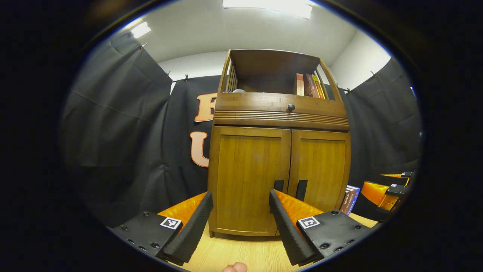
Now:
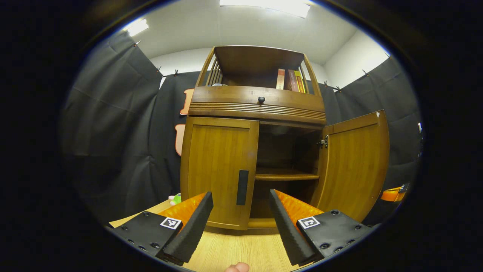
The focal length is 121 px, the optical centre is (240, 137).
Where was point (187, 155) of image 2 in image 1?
[215, 167]
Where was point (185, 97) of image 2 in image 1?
[199, 103]
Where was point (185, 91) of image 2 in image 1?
[198, 97]
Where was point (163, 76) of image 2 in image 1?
[173, 81]
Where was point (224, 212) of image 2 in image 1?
[254, 220]
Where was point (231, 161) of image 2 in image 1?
[264, 171]
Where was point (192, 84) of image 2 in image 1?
[204, 89]
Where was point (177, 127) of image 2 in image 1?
[192, 134]
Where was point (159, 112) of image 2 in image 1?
[172, 119]
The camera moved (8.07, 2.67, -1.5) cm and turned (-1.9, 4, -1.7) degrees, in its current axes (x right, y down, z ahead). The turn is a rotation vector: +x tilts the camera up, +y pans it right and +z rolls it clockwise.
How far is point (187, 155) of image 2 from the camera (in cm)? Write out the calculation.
Same point in image 1: (215, 167)
Lens distortion: too large to triangulate
Depth ≈ 41.5 cm
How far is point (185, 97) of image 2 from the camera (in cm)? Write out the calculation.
Same point in image 1: (199, 103)
Lens distortion: too large to triangulate
Depth ≈ 98.8 cm
